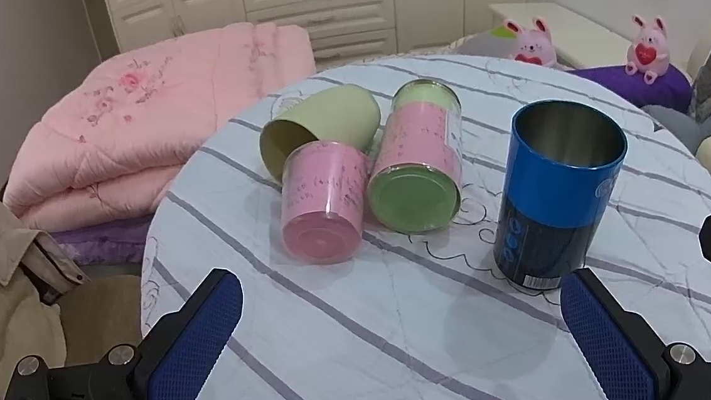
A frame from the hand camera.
For a person facing the camera, which one is on their right, the blue-and-black cup at (565, 151) or the pink cup at (325, 176)?
Answer: the pink cup
For a vector drawn from the blue-and-black cup at (565, 151) to the pink cup at (325, 176) in image coordinates, does its horizontal component point left or right?
Answer: left
If the picture were mirrored top-to-bottom, would the pink cup at (325, 176) then sit nearer the bottom edge than the pale green cup at (342, 112)?
Answer: no
